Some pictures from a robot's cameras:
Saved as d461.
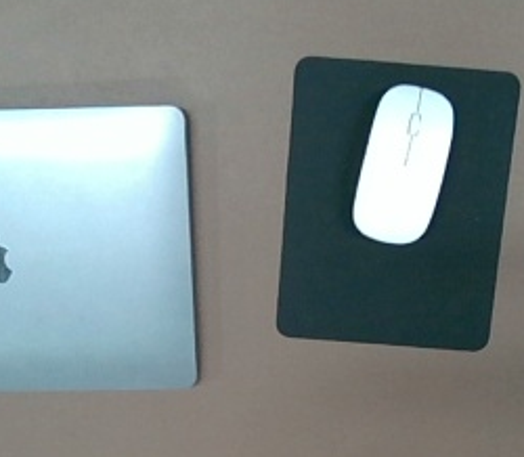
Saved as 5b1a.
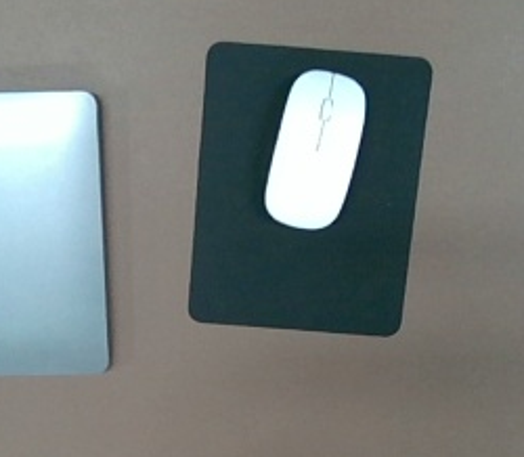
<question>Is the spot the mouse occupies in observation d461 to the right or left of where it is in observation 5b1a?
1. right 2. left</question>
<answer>1.</answer>
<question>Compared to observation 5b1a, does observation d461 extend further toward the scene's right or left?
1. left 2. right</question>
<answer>1.</answer>
